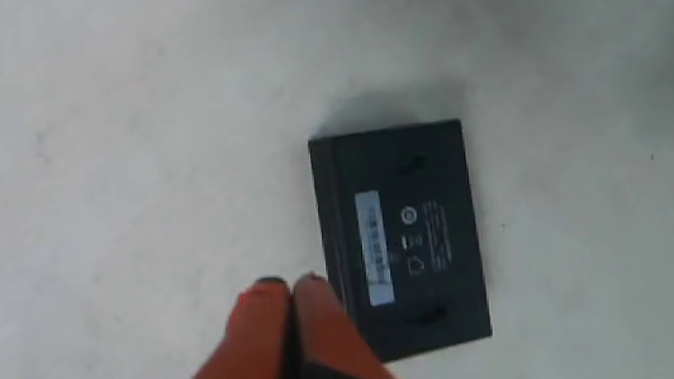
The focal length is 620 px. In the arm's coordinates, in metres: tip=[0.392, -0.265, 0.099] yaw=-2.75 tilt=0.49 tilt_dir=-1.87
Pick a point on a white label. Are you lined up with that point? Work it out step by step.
White label: pixel (368, 202)
Spot straight below the gripper: (193, 250)
Offset right in the picture: about 0.056 m
Offset up in the picture: about 0.017 m
Picture right, in the arm's axes = (cos(yaw), sin(yaw)) = (cos(-2.75), sin(-2.75)) = (-0.924, -0.382)
Picture up, in the arm's axes = (-sin(yaw), cos(yaw)) = (0.382, -0.924)
Move = offset right * picture right + offset up * picture up = 0.056 * (-0.924, -0.382) + 0.017 * (0.382, -0.924) = (-0.045, -0.037) m
Target = tip + move = (0.392, -0.265) + (-0.045, -0.037) = (0.347, -0.302) m
Distance to move = sqrt((-0.045)^2 + (-0.037)^2) = 0.058 m
Lined up (within 0.02 m)? 0.058 >= 0.02, so no
